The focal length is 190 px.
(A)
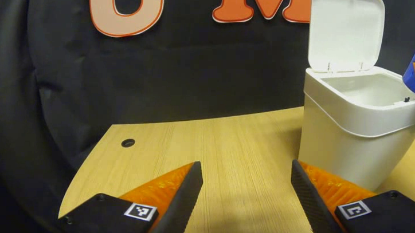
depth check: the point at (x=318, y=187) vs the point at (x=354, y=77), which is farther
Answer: the point at (x=354, y=77)
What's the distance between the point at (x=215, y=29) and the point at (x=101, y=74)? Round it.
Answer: roughly 0.45 meters
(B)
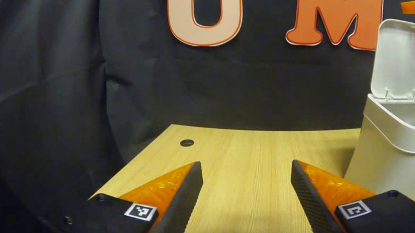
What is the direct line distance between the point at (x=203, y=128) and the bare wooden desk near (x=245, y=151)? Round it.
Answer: Around 0.23 meters.
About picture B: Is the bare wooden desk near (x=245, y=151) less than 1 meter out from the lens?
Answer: yes
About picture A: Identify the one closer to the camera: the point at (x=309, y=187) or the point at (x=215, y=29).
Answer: Pretty sure it's the point at (x=309, y=187).
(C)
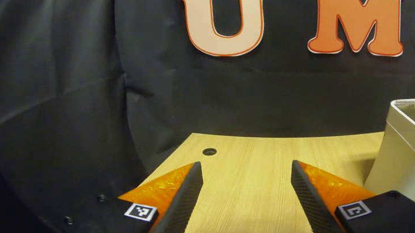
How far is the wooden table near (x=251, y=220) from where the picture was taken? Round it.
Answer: Approximately 0.39 meters.
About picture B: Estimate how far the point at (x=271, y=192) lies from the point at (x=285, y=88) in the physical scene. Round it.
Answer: Straight line: 0.39 meters.
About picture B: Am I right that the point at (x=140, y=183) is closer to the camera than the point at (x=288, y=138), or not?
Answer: yes
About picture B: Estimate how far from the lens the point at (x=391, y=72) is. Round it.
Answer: It's roughly 0.24 meters from the lens.
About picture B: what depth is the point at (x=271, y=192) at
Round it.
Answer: Maybe 0.45 meters.
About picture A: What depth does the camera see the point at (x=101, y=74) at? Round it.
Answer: Around 0.57 meters.
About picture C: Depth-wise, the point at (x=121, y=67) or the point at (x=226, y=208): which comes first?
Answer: The point at (x=226, y=208) is closer to the camera.
